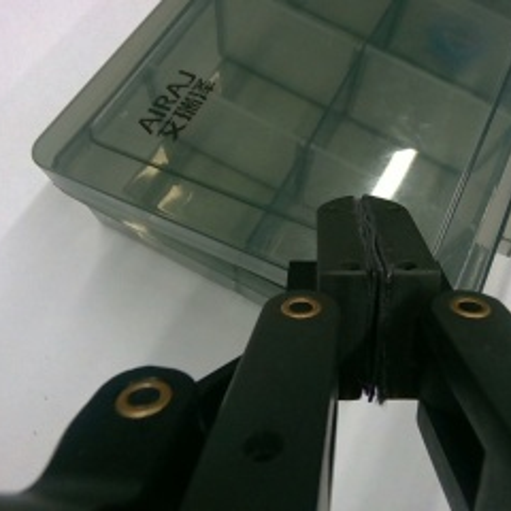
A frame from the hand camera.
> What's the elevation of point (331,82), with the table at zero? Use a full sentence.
Relative to the table, the height of point (331,82) is 1.6 cm.
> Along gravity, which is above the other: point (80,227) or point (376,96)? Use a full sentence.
Of point (80,227) and point (376,96), point (376,96) is higher.
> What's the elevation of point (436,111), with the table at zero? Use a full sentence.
Relative to the table, the height of point (436,111) is 2.8 cm.
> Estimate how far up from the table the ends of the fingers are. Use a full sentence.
The fingertips are 7.1 cm off the table.
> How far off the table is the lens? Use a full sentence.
The lens's height over the table is 17.4 cm.
